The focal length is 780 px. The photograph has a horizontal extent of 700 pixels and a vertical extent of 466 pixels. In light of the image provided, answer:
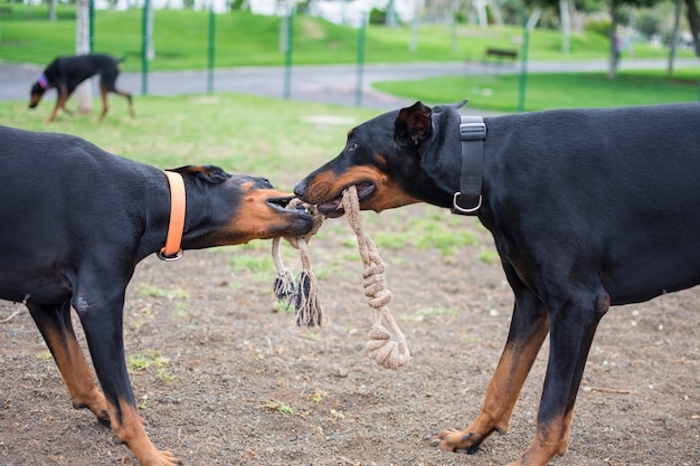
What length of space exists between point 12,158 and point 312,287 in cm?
176

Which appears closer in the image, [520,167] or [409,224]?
[520,167]

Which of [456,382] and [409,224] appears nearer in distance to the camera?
[456,382]

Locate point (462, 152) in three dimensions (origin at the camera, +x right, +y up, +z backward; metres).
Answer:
(0.56, 0.40, -3.87)

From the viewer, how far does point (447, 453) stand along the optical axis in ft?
14.3

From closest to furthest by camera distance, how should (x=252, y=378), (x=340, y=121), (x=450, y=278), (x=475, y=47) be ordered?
(x=252, y=378), (x=450, y=278), (x=340, y=121), (x=475, y=47)

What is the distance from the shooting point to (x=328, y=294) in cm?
674

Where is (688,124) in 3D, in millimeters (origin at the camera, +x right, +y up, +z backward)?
(1715, 550, -3945)

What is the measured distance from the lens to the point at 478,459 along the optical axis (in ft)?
14.2

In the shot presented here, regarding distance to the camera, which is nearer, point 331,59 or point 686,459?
point 686,459

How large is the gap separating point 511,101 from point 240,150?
1256 cm

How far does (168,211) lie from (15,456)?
146cm

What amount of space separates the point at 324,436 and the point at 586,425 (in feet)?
5.27

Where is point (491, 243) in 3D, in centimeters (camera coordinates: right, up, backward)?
(156, -11, -859)

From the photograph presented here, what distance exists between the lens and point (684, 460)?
14.1 feet

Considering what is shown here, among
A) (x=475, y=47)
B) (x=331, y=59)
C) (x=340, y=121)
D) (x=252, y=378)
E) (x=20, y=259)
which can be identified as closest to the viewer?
(x=20, y=259)

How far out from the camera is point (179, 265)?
24.0 ft

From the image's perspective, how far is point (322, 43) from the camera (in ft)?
132

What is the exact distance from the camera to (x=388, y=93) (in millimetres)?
24859

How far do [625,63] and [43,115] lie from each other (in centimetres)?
2786

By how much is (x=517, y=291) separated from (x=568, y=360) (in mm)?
545

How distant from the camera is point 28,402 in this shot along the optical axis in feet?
14.9

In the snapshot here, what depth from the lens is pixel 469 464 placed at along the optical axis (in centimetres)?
426
